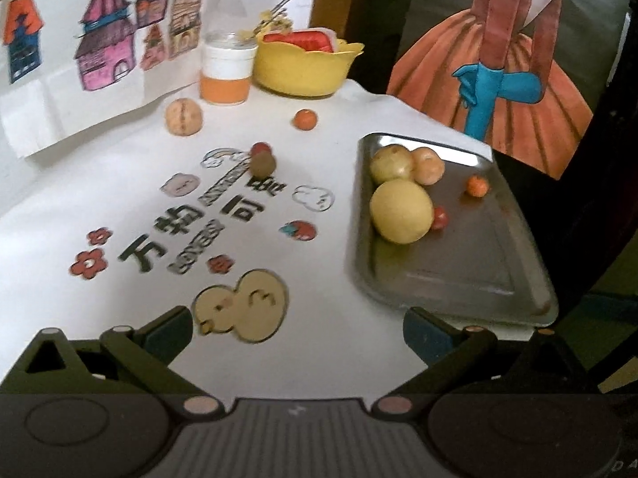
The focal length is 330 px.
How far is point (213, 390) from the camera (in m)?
0.170
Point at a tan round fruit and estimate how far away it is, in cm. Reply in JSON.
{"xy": [400, 206], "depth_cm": 26.7}
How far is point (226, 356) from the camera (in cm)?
18.8
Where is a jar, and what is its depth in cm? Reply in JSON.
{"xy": [227, 62], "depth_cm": 41.8}
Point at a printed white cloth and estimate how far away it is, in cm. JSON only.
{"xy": [336, 343], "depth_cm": 20.8}
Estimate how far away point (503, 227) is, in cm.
33.0
